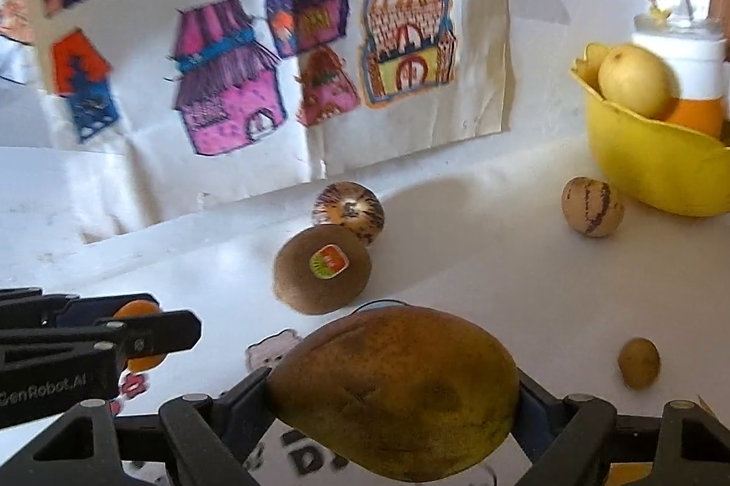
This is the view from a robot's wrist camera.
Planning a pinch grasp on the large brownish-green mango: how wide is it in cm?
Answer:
5.7 cm
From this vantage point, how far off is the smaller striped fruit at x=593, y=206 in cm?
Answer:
31.9 cm
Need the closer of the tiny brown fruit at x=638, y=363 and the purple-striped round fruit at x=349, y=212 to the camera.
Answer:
the tiny brown fruit
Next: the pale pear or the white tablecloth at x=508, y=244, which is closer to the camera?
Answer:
the pale pear
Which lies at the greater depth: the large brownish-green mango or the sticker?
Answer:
the sticker
